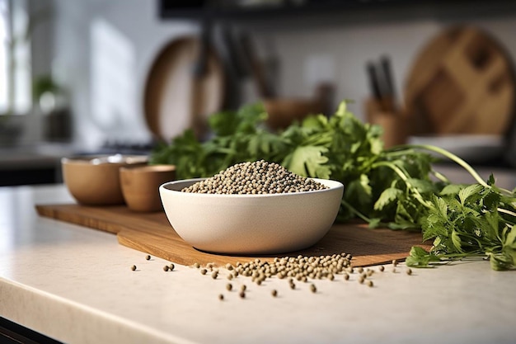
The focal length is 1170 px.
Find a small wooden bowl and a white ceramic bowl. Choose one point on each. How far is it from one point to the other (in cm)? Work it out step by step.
Small wooden bowl: at (97, 177), depth: about 119.0 cm
White ceramic bowl: at (251, 218), depth: about 91.7 cm
Offset across the image: about 16.1 cm
Depth offset = 119.0 - 91.7 = 27.3 cm
Total distance = sqrt(offset across the image^2 + depth offset^2) = sqrt(16.1^2 + 27.3^2) = 31.7 cm
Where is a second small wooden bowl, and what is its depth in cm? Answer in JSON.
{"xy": [145, 186], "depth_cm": 113.3}
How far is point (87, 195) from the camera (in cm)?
119.5
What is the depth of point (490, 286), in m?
0.854
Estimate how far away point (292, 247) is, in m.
0.942
